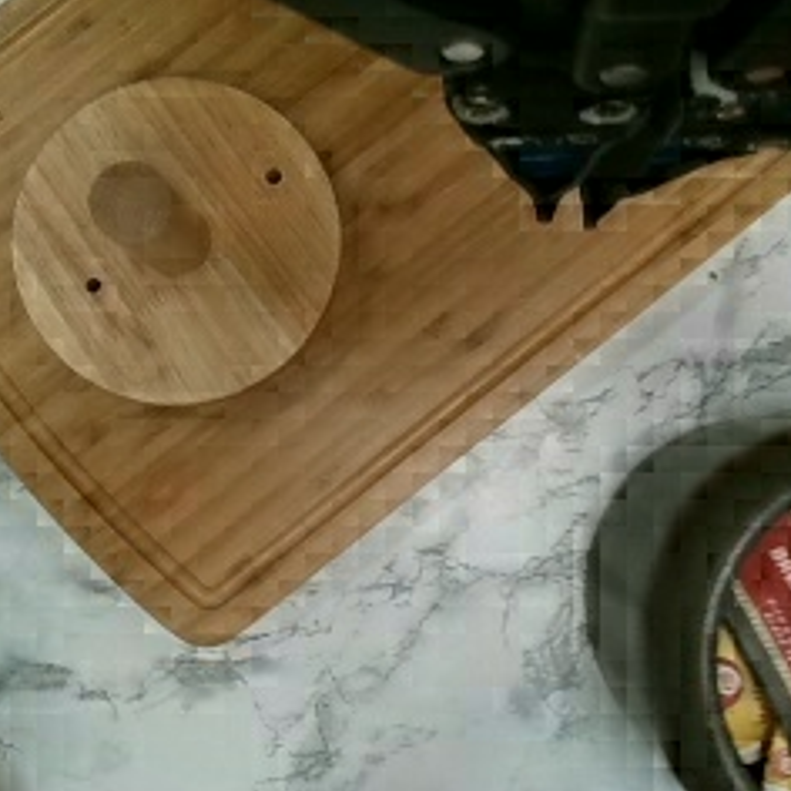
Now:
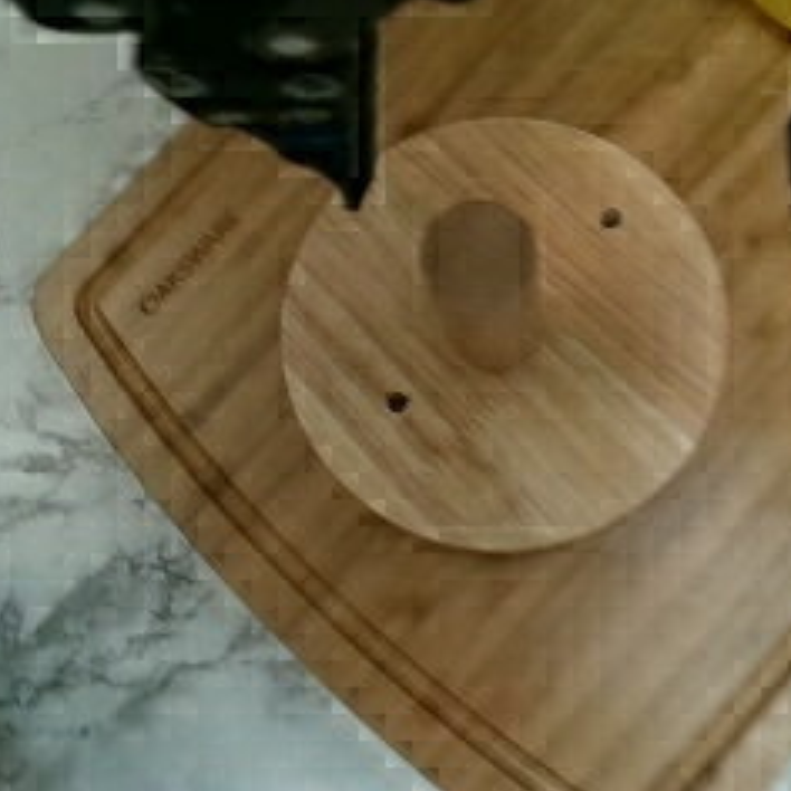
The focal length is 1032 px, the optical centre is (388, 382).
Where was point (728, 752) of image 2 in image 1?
[287, 555]
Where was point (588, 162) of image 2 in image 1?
[265, 131]
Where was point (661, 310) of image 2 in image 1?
[292, 250]
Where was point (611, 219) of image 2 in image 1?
[274, 177]
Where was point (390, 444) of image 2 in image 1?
[83, 315]
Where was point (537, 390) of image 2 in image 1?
[196, 293]
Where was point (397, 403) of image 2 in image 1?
[93, 286]
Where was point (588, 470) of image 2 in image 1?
[219, 356]
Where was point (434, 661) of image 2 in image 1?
[99, 472]
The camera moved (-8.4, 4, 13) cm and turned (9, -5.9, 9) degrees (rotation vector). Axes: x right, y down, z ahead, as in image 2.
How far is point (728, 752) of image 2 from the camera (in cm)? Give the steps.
Same point in image 1: (287, 555)
Lens distortion: small
With the camera's turn undone = (287, 555) rotated by (-9, 5.9, -9) degrees = (434, 732)
Disparity in x = 434 − 728 = -294 px
Pixels from centre = 434 − 388 = 46 px
Depth = (focal length × move right − pixels from centre × move ahead) ÷ disparity = (1032 × (-8.4) − 46 × 13) ÷ (-294) = (-8668.8 − 598) ÷ (-294) = -9266.8 ÷ (-294) = 31.5 cm
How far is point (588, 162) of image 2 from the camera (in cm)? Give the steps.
Same point in image 1: (265, 131)
Lens distortion: small
With the camera's turn undone = (265, 131) rotated by (-9, 5.9, -9) degrees = (349, 312)
Disparity in x = 349 − 588 = -239 px
Pixels from centre = 349 − 388 = -39 px
Depth = (focal length × move right − pixels from centre × move ahead) ÷ disparity = (1032 × (-8.4) − (-39) × 13) ÷ (-239) = (-8668.8 − (-507)) ÷ (-239) = -8161.8 ÷ (-239) = 34.1 cm
